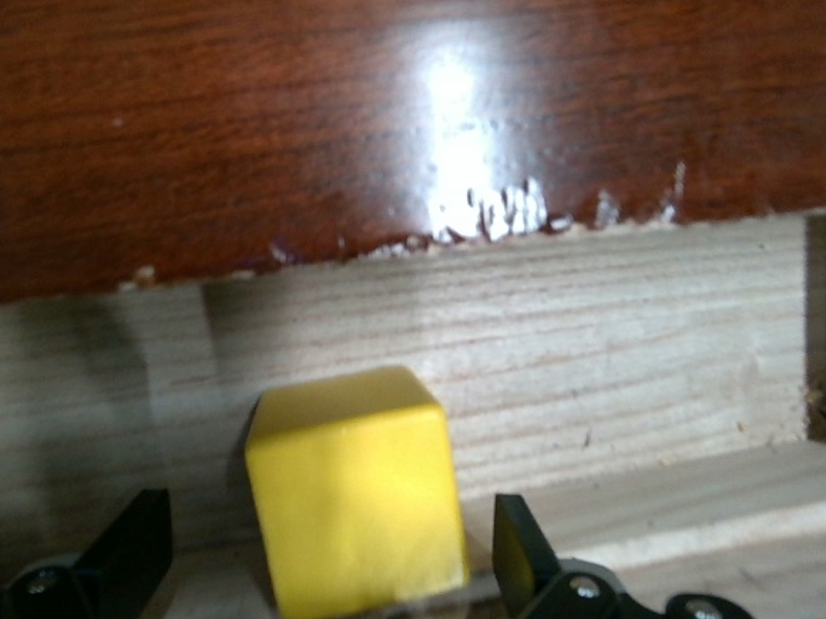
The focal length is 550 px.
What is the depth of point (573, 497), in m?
0.18
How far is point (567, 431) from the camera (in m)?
0.19
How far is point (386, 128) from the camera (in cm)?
8.9
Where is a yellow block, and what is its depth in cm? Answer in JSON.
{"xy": [349, 457], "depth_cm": 13.3}
